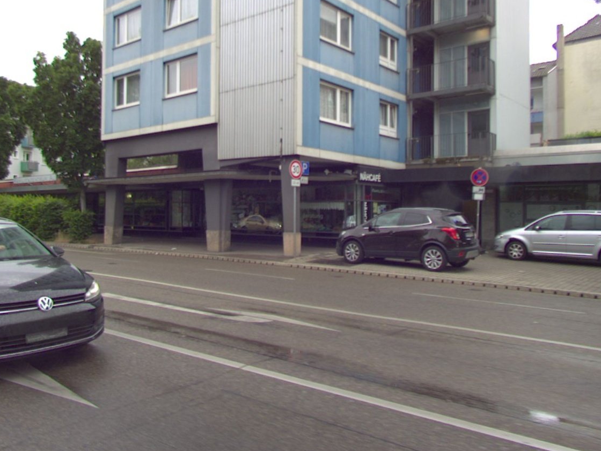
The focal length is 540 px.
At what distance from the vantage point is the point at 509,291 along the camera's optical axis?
12.0 metres

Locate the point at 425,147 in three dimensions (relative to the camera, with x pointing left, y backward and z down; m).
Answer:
(-5.74, -25.03, -3.53)

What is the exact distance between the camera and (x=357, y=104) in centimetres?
2003

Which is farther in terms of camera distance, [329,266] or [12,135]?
[12,135]

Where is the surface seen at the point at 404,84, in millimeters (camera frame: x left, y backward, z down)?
(-4457, -23068, -5899)

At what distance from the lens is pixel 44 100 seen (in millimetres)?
25509

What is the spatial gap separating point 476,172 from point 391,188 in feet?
15.9

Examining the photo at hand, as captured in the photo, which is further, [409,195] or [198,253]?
[409,195]

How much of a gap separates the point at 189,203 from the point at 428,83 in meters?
13.1

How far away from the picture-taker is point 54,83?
25001 mm

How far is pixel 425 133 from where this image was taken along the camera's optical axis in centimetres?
2504

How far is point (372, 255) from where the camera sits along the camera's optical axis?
15.8 meters

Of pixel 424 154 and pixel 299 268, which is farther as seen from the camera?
pixel 424 154

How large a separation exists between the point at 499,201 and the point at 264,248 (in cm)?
927

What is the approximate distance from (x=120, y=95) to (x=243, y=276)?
14.7m

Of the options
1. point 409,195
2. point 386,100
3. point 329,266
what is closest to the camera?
point 329,266

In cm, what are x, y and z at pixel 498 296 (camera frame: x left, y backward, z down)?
(-384, -1077, 132)

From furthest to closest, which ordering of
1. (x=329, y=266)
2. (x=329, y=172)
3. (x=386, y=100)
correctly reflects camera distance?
(x=386, y=100)
(x=329, y=172)
(x=329, y=266)

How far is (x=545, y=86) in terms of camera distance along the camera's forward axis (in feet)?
142

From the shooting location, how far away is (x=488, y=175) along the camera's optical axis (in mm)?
19155

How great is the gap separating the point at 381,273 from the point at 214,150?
838cm

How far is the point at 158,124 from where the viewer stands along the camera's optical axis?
2130cm

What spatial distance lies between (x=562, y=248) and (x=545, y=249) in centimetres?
48
